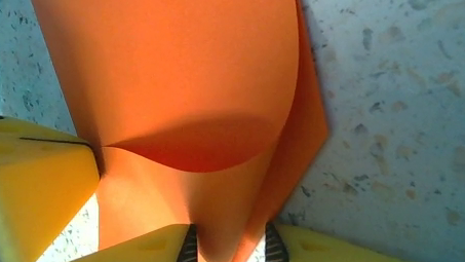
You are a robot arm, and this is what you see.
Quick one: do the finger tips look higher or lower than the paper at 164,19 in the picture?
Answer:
lower
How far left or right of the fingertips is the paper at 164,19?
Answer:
left: 1.7 cm
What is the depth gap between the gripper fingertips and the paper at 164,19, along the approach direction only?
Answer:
2.9 cm
